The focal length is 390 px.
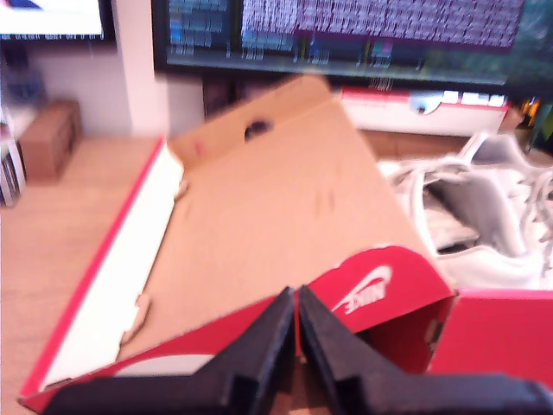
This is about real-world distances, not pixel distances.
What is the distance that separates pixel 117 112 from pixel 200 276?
39.1 centimetres

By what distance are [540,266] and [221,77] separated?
38.2 centimetres

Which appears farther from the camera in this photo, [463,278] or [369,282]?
[463,278]

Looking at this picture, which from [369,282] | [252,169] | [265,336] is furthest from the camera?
[252,169]

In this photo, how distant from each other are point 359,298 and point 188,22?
39.2cm

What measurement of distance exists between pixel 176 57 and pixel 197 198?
17.7 centimetres

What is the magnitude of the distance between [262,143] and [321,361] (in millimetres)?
374

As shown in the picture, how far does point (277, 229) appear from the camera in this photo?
0.28 metres

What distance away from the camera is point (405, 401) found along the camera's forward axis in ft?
0.17

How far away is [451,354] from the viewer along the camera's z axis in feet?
0.63

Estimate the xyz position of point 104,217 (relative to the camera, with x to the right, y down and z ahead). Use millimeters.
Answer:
(-183, 2, 397)

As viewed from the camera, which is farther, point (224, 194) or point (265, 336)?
point (224, 194)

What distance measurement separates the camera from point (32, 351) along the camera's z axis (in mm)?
259

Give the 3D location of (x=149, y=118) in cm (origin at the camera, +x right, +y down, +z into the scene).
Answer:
(-20.4, -14.5, 58.6)

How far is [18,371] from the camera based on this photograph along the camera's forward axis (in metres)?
0.25

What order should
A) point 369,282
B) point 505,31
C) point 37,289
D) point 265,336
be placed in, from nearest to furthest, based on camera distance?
point 265,336 → point 369,282 → point 37,289 → point 505,31

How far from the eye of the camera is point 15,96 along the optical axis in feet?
1.67

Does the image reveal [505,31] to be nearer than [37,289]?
No

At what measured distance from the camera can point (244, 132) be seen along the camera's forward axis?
1.572 feet

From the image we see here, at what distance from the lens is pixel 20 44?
0.42 meters

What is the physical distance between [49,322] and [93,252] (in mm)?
83

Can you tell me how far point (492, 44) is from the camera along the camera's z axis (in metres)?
0.51

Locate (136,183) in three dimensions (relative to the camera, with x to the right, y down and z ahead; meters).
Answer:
(-0.138, -0.029, 0.362)
